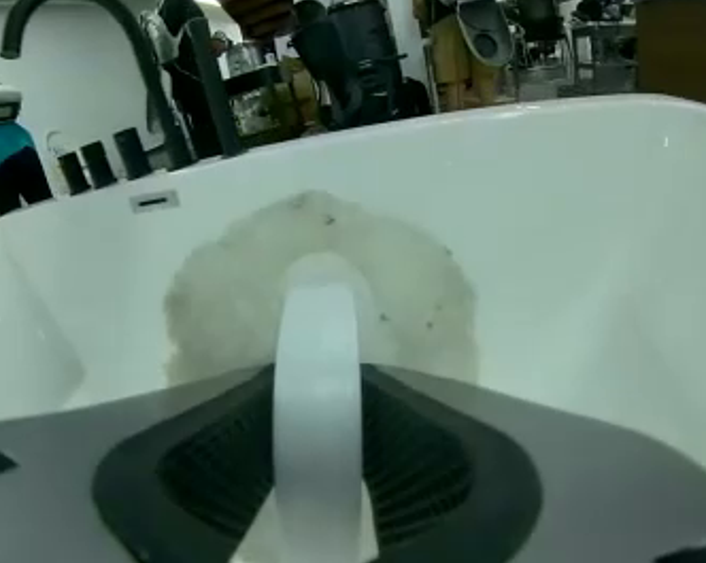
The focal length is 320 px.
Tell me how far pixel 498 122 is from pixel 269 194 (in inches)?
10.52

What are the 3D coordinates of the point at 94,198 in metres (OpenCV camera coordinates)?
(-0.425, -0.116, 0.420)

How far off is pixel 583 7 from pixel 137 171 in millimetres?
2953

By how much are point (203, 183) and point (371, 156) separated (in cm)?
22.1

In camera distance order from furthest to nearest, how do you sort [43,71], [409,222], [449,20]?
1. [43,71]
2. [449,20]
3. [409,222]

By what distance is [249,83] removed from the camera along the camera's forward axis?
6.532 ft

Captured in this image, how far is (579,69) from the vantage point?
1.926 metres

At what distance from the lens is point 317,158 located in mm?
328

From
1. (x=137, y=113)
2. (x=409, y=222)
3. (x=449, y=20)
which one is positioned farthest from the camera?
(x=137, y=113)

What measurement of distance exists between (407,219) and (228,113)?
0.860 ft

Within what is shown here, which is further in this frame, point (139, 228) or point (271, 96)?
point (271, 96)

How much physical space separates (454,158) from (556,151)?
111 millimetres

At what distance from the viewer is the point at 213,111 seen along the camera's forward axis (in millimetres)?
341

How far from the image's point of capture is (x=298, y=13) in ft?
4.545

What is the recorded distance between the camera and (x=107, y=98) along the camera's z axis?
2.787 metres

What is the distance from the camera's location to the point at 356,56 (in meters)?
2.469

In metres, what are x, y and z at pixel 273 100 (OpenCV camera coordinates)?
(-0.736, -1.654, 2.580)

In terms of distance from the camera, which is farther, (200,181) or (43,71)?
(43,71)

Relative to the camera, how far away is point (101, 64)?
8.437 ft

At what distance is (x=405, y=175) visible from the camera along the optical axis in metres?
0.320

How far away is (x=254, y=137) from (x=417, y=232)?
105.40 inches

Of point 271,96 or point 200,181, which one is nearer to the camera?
point 200,181

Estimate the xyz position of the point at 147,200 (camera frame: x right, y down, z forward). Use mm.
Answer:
(-297, -105, 399)
